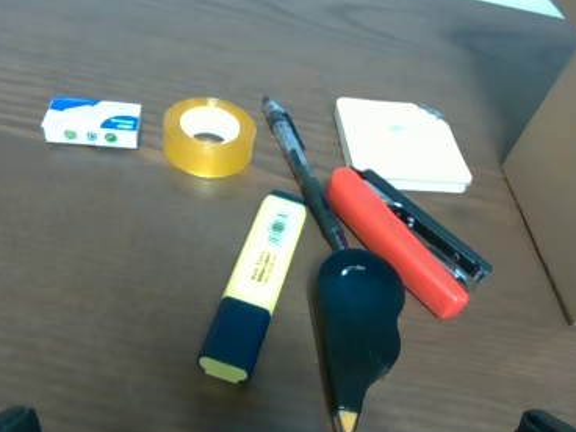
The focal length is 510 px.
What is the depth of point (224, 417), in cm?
21.6
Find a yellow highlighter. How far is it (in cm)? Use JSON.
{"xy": [229, 352], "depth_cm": 21.7}
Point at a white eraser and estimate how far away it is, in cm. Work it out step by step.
Pixel: (83, 121)
Endpoints: (45, 118), (138, 126)
Span in pixels = √((138 - 45)² + (126 - 118)²) = 93 px
Real span ≈ 5.3 cm
Depth = focal length · real span / span in pixels = 510 · 5.3 / 93 = 29.1 cm
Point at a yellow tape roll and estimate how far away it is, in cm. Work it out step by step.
Pixel: (208, 126)
Endpoints: (165, 138), (254, 138)
Span in pixels = 254 - 165 = 89 px
Real span ≈ 5.3 cm
Depth = focal length · real span / span in pixels = 510 · 5.3 / 89 = 30.4 cm
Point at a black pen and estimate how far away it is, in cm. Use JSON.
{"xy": [280, 124], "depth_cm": 33.3}
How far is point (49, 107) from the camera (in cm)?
29.7
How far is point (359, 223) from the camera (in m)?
0.284
